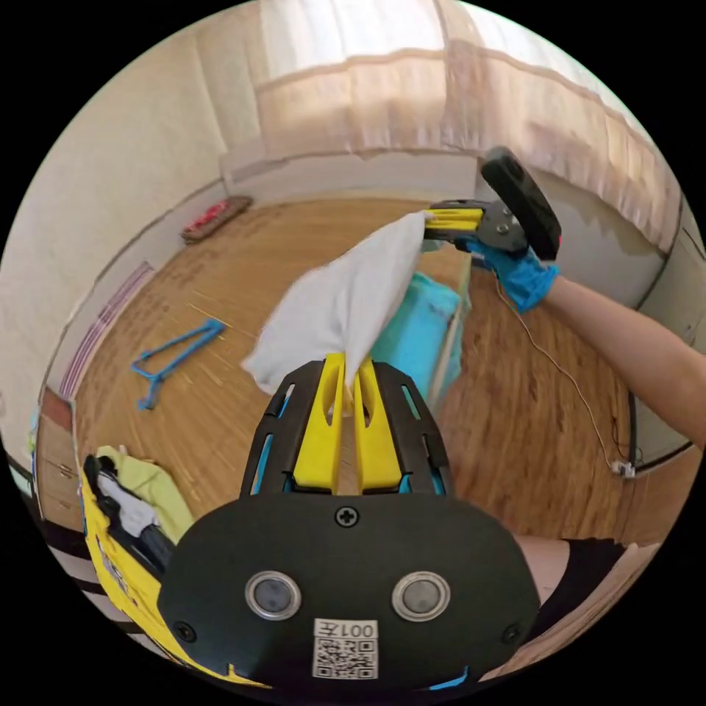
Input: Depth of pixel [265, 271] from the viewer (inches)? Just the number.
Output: 24.4
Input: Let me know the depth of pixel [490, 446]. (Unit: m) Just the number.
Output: 0.692
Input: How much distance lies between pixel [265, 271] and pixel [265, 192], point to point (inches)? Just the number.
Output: 47.9
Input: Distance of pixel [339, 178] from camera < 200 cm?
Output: Yes.
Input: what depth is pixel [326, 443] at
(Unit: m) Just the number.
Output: 0.073
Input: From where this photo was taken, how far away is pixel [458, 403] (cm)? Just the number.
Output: 81.4
